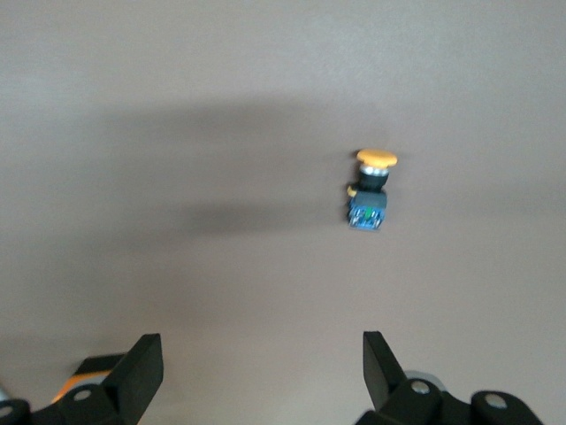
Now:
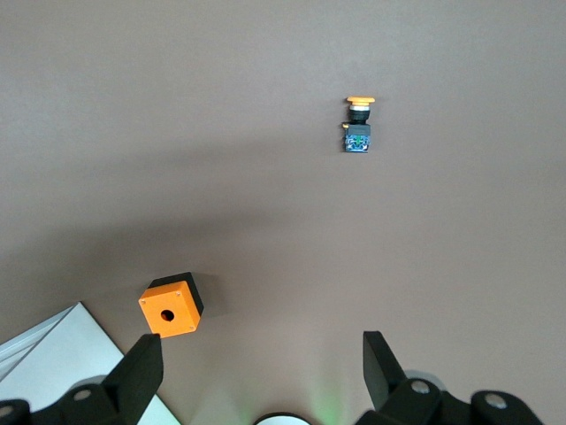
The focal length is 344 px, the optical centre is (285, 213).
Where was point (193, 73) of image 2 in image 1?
[139, 100]
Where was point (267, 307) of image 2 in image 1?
[232, 399]
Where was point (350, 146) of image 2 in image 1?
[356, 220]
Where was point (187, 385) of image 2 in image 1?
out of view
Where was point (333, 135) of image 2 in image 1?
[334, 200]
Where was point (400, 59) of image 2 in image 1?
[437, 103]
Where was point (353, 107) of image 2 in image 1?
[365, 168]
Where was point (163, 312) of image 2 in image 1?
hidden
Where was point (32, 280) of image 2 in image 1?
out of view
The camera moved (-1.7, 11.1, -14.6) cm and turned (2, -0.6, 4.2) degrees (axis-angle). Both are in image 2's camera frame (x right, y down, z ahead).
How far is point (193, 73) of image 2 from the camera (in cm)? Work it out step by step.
Match in image 1: (139, 100)
Lens distortion: small
With the camera's turn undone = (139, 100) rotated by (-2, 0.6, -4.2) degrees = (137, 124)
Parallax in x = 137 - 193 = -56 px
Pixels from centre = 137 - 285 = -148 px
Depth = (focal length * move right - pixels from centre * move ahead) / parallax = (344 * (-1.7) - (-148) * (-14.6)) / (-56) = (-584.8 - 2160.8) / (-56) = -2745.6 / (-56) = 49.0 cm
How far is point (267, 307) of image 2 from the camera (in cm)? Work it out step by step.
Match in image 1: (232, 399)
Lens distortion: small
With the camera's turn undone = (232, 399) rotated by (-2, 0.6, -4.2) degrees = (249, 418)
Parallax in y = 418 - 307 = 111 px
Pixels from centre = 418 - 213 = 205 px
Depth = (focal length * move down - pixels from centre * move ahead) / parallax = (344 * 11.1 - 205 * (-14.6)) / 111 = (3818.4 - (-2993)) / 111 = 6811.4 / 111 = 61.4 cm
